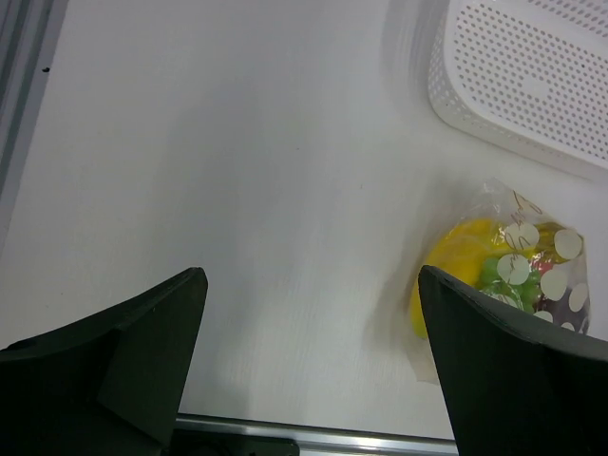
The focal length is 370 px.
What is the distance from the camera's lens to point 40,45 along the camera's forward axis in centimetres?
38.3

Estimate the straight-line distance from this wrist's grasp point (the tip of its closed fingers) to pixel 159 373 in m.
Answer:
0.066

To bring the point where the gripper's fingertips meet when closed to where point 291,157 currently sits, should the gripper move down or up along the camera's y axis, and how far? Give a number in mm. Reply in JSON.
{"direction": "up", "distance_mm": 100}

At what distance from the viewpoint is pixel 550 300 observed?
0.349 meters

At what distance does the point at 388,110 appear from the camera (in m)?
0.448

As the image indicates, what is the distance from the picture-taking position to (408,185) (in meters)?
0.446

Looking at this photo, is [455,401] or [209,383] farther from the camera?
[209,383]

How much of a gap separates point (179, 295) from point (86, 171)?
32.9 cm

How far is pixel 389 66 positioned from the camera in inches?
17.83

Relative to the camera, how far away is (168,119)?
15.67 inches

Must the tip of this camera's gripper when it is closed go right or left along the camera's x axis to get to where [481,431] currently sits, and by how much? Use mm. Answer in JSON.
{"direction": "right", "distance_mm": 44}

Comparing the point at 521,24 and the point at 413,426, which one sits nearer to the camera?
the point at 413,426

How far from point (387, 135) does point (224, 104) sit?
19.3cm

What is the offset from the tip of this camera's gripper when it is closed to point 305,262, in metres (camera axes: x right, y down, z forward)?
(-0.005, 0.019, 0.267)

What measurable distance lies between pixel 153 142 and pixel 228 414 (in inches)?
11.83

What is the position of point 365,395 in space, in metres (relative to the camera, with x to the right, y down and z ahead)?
(0.064, 0.190, 0.421)

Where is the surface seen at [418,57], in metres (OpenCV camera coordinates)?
(0.137, -0.214, 0.461)

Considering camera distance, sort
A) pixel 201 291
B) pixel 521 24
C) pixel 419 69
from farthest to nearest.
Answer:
pixel 521 24 > pixel 419 69 > pixel 201 291

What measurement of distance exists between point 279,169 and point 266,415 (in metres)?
0.269

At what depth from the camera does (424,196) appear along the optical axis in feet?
1.476

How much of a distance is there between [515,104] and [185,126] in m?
0.414

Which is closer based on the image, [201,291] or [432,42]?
[201,291]

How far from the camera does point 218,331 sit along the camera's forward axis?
0.394 m

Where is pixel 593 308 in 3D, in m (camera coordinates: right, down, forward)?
(0.377, 0.106, 0.487)

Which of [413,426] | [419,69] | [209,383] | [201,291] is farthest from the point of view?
[419,69]

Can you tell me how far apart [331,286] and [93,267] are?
0.250 metres

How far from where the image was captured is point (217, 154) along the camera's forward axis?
40.5cm
